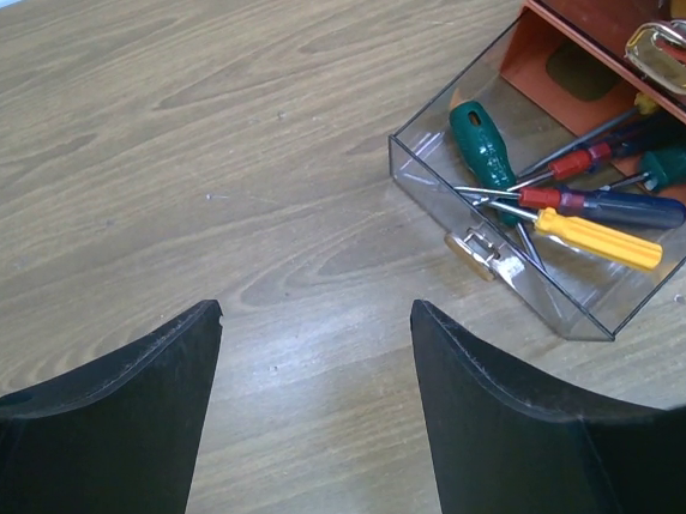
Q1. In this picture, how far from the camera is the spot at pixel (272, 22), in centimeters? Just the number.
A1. 36.7

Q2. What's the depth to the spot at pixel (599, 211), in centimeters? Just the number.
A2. 28.6

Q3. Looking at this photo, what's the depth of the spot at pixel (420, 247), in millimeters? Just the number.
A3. 322

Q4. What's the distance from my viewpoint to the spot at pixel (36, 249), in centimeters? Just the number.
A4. 34.7

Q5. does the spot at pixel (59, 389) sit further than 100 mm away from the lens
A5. nope

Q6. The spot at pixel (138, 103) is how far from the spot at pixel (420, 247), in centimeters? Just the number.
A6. 24.6

